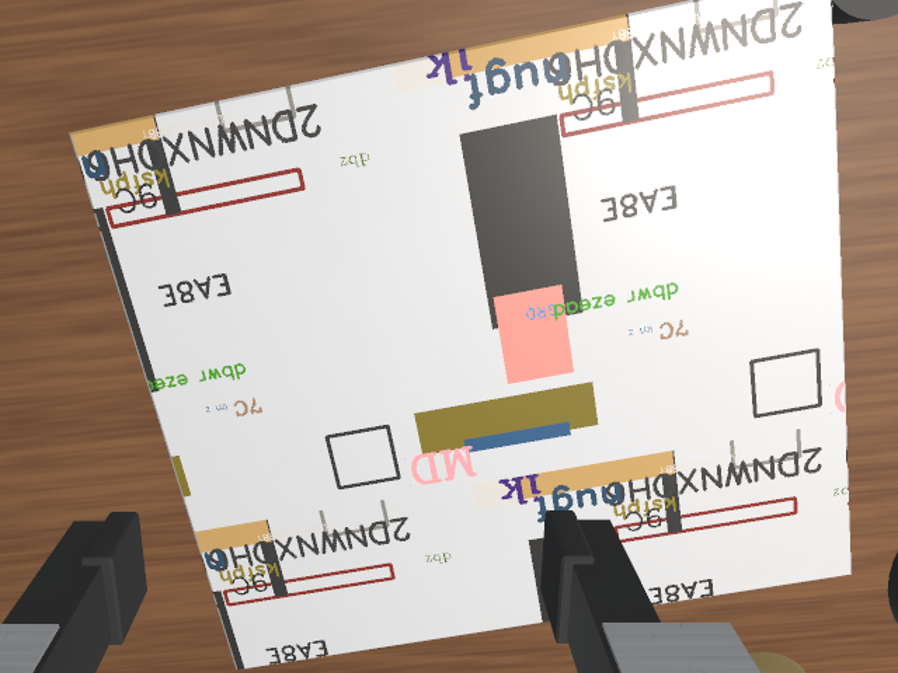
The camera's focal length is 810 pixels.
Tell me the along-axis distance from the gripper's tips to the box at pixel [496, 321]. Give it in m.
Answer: 0.094 metres
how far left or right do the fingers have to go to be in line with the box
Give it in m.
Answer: 0.043 metres right
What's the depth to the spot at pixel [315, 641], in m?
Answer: 0.292 metres
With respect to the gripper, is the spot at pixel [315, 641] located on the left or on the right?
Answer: Left
